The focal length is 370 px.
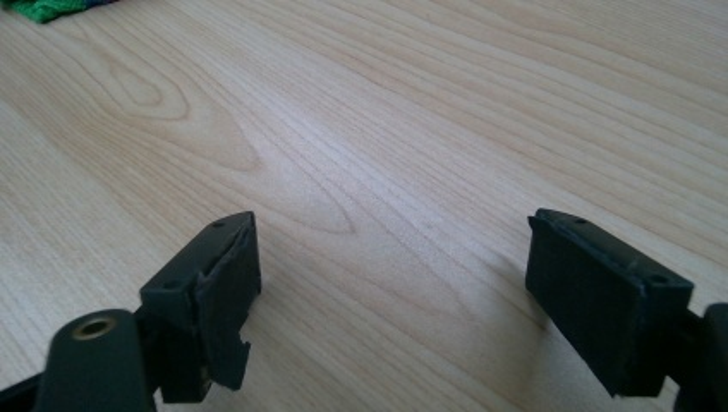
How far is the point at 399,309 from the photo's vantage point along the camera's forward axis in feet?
0.34

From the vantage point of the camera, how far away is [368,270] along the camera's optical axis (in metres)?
0.11

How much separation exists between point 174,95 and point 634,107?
0.563 ft

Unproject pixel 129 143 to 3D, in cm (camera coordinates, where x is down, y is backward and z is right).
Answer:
(-2.3, -13.2, -8.3)

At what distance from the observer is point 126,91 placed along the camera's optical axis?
0.14m

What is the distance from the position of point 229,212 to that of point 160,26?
0.10m

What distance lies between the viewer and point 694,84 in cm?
13.9

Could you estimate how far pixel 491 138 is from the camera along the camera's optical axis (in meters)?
0.13

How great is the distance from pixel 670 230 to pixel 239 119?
146 millimetres

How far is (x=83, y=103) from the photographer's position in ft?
0.46

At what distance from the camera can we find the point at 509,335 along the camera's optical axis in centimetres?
9.9

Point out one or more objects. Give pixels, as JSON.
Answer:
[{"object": "cloth", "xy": [43, 7]}]

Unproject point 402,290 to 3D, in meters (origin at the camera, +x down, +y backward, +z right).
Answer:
(0.024, -0.105, 0.011)

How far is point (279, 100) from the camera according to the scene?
0.14 metres

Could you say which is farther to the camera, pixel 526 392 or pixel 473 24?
pixel 473 24

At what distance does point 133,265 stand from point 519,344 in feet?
0.37

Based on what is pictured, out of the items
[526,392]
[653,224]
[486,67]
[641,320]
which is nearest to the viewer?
[641,320]

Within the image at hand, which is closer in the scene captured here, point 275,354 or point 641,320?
point 641,320
